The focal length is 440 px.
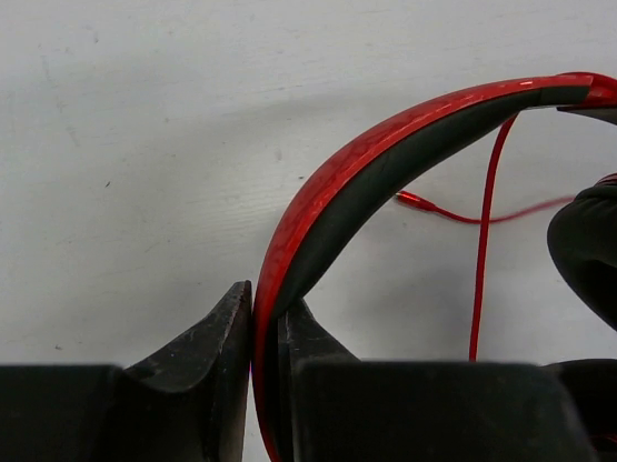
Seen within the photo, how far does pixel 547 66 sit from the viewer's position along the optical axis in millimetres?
301

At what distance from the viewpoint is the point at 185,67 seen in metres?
0.262

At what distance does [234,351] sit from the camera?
9.3 cm

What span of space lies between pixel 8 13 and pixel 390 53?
231 mm

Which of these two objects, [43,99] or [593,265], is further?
[43,99]

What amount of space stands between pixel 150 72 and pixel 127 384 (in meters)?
0.258

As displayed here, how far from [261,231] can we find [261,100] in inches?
3.16

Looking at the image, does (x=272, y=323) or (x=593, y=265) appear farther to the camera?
(x=593, y=265)

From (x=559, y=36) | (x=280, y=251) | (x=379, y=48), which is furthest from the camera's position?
(x=559, y=36)

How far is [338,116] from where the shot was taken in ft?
0.902

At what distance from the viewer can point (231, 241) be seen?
259 millimetres

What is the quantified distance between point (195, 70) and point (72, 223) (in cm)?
11.6

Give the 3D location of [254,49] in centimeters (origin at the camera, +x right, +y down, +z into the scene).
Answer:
(-3.4, -11.1, 26.9)

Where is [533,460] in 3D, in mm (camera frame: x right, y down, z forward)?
(17, 17, 33)

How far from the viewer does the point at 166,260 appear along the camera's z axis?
0.827ft

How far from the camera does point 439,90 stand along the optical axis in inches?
11.30

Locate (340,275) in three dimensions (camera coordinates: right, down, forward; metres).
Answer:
(0.019, 0.028, 0.268)

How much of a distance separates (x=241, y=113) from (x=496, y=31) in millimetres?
177

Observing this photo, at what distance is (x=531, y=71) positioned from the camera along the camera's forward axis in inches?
11.77

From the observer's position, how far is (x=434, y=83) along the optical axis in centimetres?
28.7

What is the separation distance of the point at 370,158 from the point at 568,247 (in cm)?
8.9

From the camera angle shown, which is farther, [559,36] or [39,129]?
[559,36]

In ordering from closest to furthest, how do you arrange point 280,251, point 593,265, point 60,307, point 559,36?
1. point 280,251
2. point 593,265
3. point 60,307
4. point 559,36
